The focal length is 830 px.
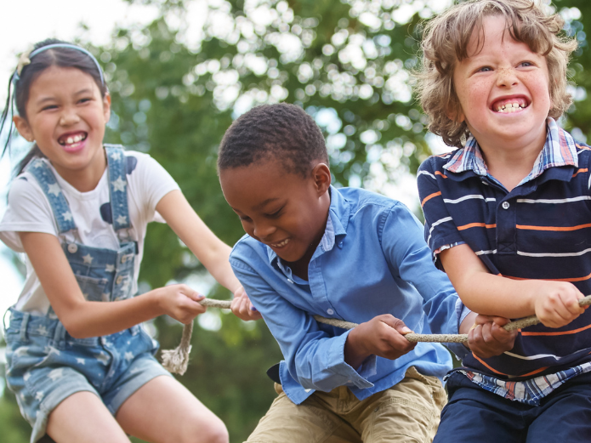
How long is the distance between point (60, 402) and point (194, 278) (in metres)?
11.3

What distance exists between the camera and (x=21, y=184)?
340cm

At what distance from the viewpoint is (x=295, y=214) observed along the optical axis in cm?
246

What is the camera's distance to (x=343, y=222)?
2.59 meters

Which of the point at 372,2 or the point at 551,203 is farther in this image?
the point at 372,2

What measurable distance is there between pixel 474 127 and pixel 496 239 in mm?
338

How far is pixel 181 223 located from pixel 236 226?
3.81 meters

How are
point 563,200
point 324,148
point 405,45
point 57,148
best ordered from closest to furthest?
point 563,200 → point 324,148 → point 57,148 → point 405,45

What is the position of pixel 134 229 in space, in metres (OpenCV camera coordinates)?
(-0.67, 0.03, 3.52)

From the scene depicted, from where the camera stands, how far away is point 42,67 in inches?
136

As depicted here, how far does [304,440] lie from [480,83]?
1234 mm

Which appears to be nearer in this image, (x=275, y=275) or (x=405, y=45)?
(x=275, y=275)

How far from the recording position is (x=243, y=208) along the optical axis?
2431 millimetres

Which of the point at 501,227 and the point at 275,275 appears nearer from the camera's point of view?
the point at 501,227

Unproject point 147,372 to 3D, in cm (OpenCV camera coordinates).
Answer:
(-60, 62, 345)

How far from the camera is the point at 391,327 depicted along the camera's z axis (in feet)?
7.50

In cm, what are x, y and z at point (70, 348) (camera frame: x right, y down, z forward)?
(-91, 51, 344)

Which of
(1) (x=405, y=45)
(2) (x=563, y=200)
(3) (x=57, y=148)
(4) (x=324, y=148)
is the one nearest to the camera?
(2) (x=563, y=200)

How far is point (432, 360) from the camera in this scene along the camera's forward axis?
2803mm

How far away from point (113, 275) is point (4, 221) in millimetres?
473

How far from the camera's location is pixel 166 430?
323 cm

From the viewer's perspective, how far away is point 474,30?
2.29 m

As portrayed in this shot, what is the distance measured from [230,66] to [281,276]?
5574 mm
